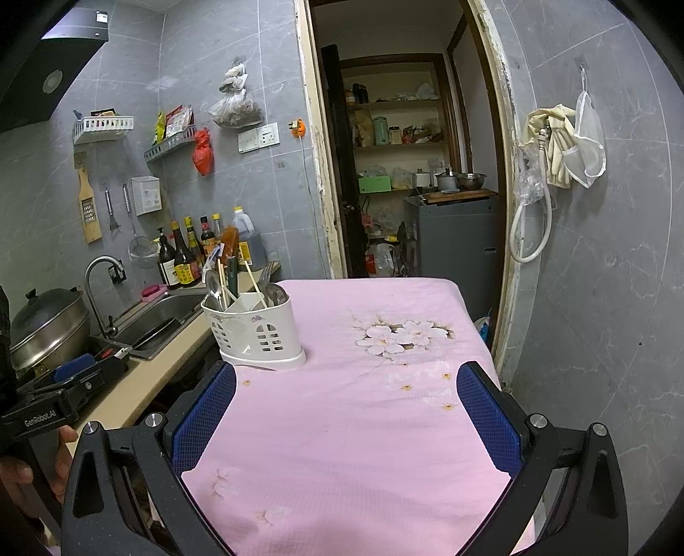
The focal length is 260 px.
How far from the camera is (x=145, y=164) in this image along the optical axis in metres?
0.82

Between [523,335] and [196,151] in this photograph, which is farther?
[523,335]

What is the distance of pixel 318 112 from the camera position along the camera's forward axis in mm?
787

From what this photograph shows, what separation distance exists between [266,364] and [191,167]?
0.98 m

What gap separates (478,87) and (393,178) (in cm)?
107.3

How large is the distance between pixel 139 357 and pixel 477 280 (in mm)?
1524

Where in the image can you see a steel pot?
(46, 329)

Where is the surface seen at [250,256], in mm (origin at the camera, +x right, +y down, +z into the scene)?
(-352, -123, 942)

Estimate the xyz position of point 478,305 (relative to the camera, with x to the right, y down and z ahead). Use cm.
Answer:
(78.3, 9.5, 139.2)

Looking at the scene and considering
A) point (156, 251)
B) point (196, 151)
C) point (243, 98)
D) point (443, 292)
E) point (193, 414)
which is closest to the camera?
point (193, 414)

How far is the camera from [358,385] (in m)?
0.39

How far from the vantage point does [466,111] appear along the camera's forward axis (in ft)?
4.77

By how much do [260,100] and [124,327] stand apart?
3.159ft

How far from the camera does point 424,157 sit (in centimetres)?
196.3

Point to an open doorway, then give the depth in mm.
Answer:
[410, 170], 2025 mm

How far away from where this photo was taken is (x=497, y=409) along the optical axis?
0.233 feet

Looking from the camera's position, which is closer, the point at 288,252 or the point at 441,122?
the point at 288,252

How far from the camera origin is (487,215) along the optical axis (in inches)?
46.47

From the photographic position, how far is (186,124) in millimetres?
777
